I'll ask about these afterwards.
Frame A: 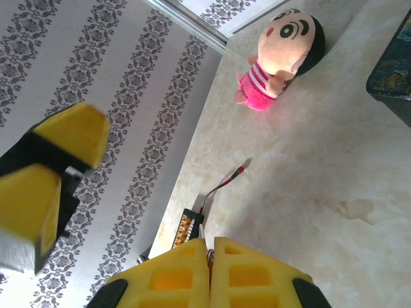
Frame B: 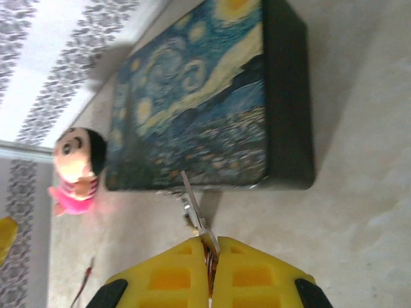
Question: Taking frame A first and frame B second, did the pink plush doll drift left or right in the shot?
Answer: Left

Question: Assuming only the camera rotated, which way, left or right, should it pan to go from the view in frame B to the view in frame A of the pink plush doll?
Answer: Left

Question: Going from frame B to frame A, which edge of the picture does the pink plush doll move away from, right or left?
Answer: Left

